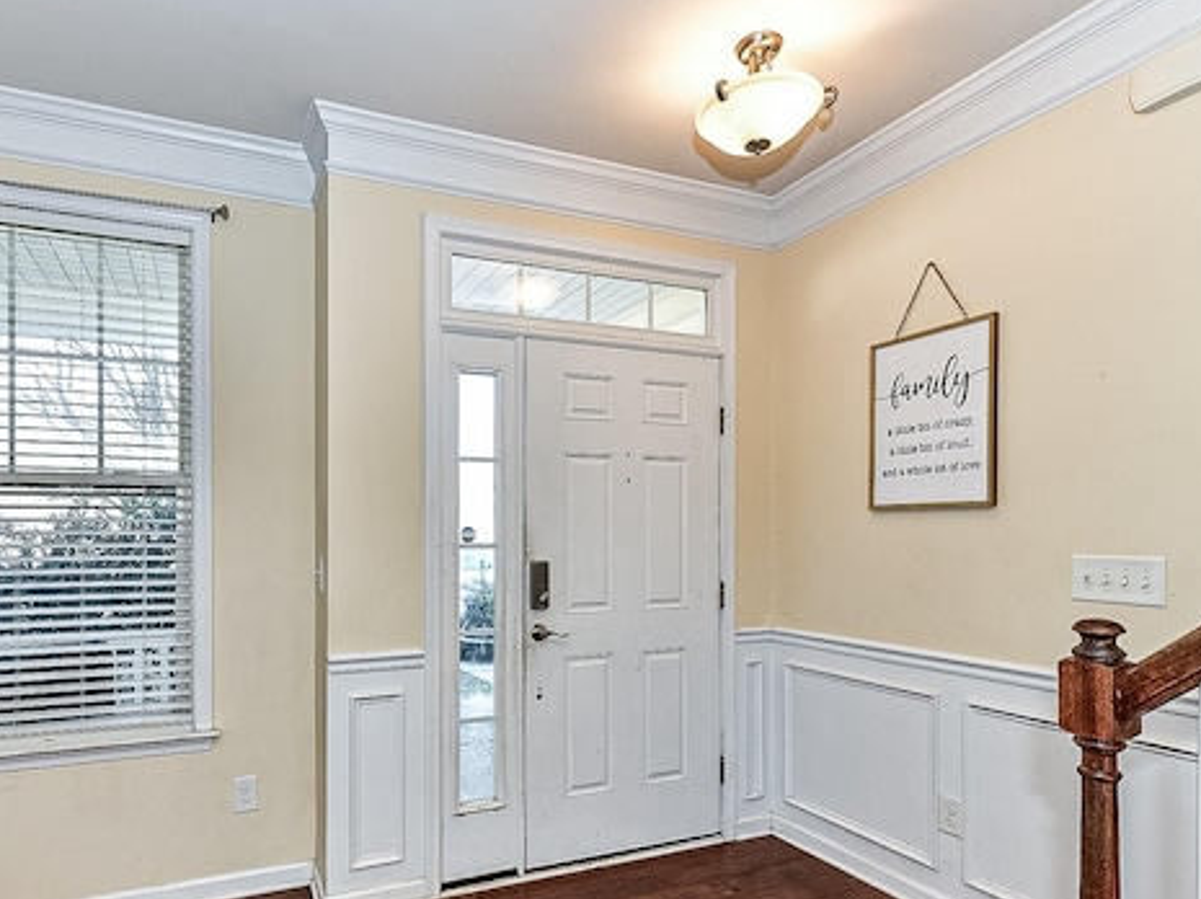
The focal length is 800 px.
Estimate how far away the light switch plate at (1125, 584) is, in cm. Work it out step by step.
Endpoints: (1070, 579), (1167, 582)
True span ≈ 25.9 cm
Span in pixels = √((1167 - 1070)² + (582 - 579)²) = 97 px
Depth = focal length · true span / span in pixels = 800 · 25.9 / 97 = 213.6 cm
